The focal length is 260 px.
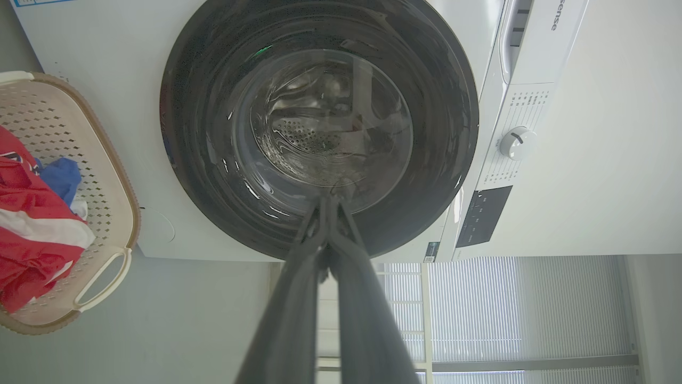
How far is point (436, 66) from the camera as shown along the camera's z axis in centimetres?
35.2

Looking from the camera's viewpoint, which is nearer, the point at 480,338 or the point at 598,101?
the point at 598,101

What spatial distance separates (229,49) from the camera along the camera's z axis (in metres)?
0.352

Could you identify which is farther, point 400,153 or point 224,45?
point 400,153

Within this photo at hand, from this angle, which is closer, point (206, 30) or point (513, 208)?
point (206, 30)

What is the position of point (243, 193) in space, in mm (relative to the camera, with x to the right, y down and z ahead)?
(-175, 16, 480)

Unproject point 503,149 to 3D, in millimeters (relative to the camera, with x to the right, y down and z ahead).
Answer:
(292, -63, 456)

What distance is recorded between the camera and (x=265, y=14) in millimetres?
329

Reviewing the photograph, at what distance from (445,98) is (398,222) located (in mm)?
232

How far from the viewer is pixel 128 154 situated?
47.8 cm

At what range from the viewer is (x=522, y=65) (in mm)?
383

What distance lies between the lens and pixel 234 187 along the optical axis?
470 millimetres

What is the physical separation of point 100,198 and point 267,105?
0.337 meters

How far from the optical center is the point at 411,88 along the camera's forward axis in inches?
15.12

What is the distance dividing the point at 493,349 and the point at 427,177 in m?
1.919

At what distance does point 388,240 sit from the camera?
1.672 ft

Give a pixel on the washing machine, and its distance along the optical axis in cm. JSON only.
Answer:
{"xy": [128, 64], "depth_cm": 39.2}

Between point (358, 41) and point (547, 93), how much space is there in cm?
32.2
